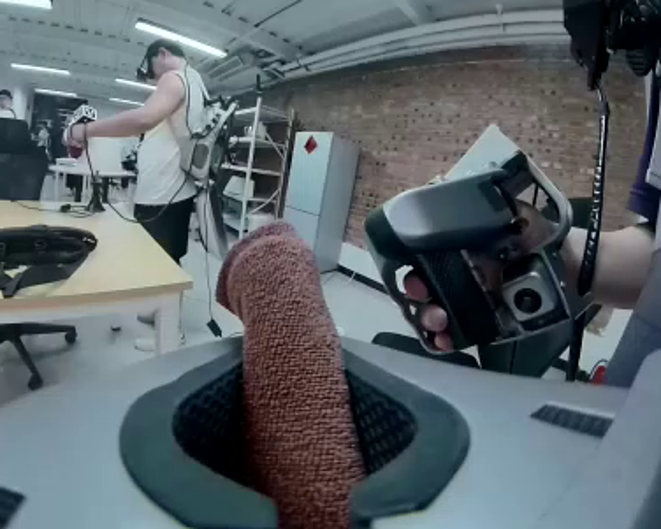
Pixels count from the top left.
Comparing the spot at column 417, row 16 and the spot at column 185, row 413, the smaller distance from the camera belongs to the spot at column 185, row 413.
The difference in camera distance, the spot at column 234, row 195 minus the cloth at pixel column 289, row 413, is 324.6cm.
The spot at column 115, row 292 lies at roughly 47.4cm from the camera.
The distance between the camera and the spot at column 118, row 32 comes out to 226.1cm.
The actual distance between the cloth at pixel column 289, row 413 and the spot at column 115, row 292 is close to 60.5cm.
From the camera's viewpoint, the closer of the spot at column 268, row 18 and the spot at column 208, row 401 is the spot at column 208, row 401.
